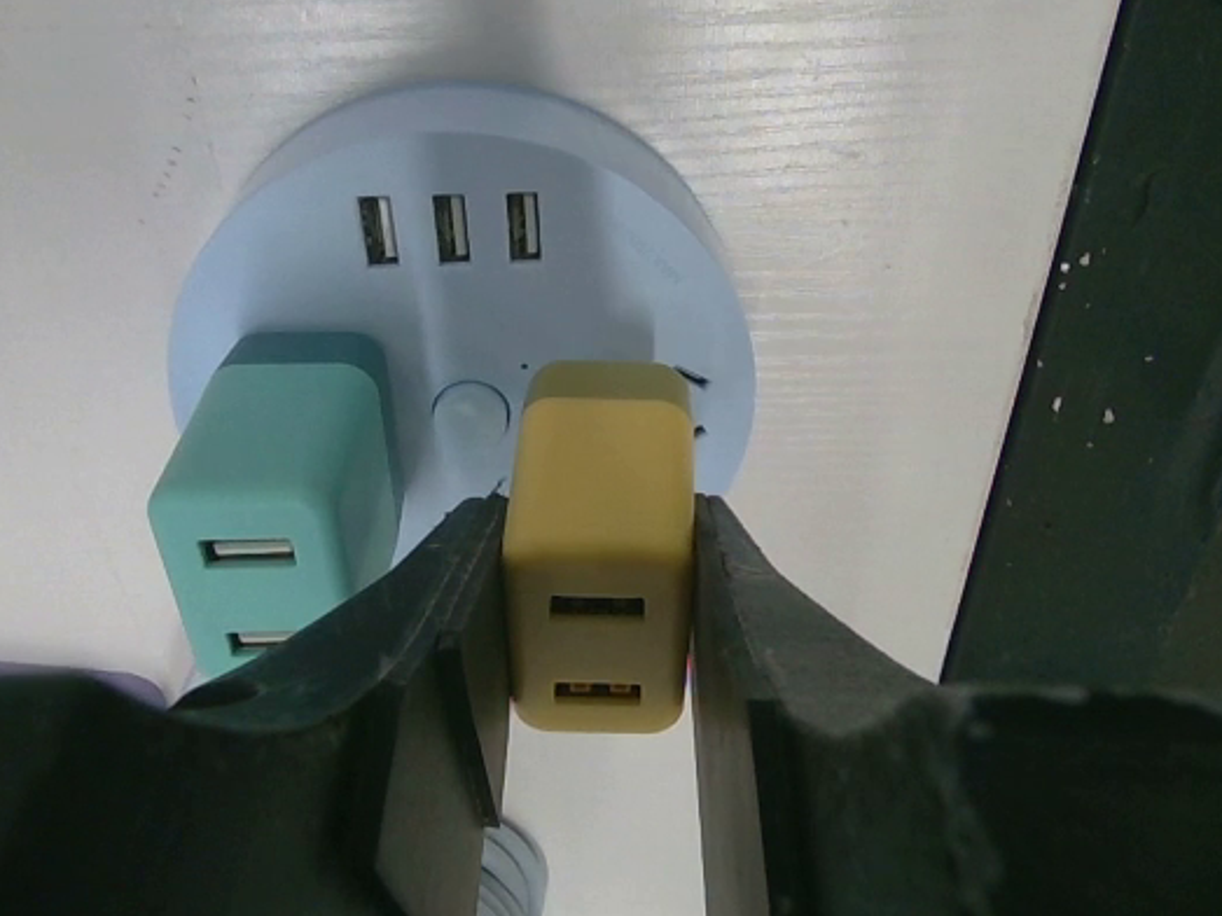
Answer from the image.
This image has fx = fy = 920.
1. A person faces the camera. To push the yellow USB plug adapter located at (x=601, y=550) toward the teal adapter located at (x=276, y=494), which way should they slide it, their left or right?
right
2. If this photo were flipped upside down, would the yellow USB plug adapter located at (x=601, y=550) appear above the round light-blue power hub?
yes
3. From the camera's view, would pushing the teal adapter located at (x=276, y=494) on its right side make it slide toward the round light-blue power hub?
no
